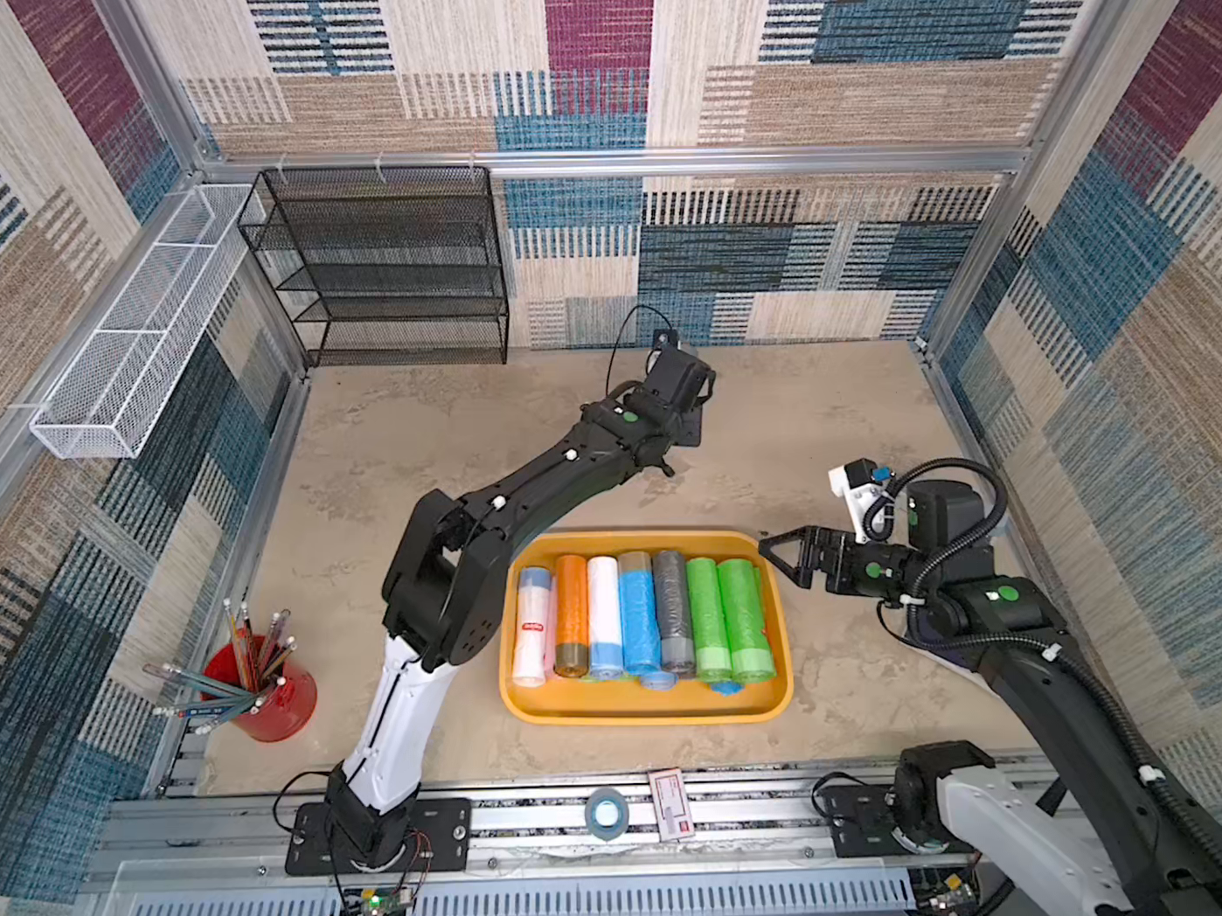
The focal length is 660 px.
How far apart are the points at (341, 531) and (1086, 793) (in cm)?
92.0
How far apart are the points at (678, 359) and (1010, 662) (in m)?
0.398
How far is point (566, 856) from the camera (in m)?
0.743
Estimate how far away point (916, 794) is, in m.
0.670
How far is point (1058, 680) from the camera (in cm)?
50.5
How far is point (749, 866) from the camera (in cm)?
73.4
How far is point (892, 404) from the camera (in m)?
1.158
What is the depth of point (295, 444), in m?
1.124
